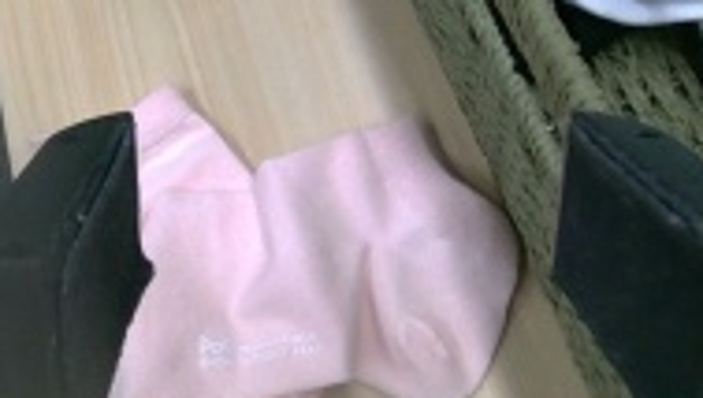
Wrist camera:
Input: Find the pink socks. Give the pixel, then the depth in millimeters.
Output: column 310, row 277, 269 millimeters
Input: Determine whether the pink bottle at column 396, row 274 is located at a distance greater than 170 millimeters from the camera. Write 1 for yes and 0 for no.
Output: I don't see the pink bottle anywhere in the frame.
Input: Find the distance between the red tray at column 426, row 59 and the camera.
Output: The camera can't see the red tray from here.
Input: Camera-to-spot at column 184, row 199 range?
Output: 294 millimeters, roughly.
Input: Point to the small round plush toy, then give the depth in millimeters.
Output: No small round plush toy in view, so I can't say.
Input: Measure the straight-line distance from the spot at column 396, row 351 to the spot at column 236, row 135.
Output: Roughly 101 millimeters in a straight line.
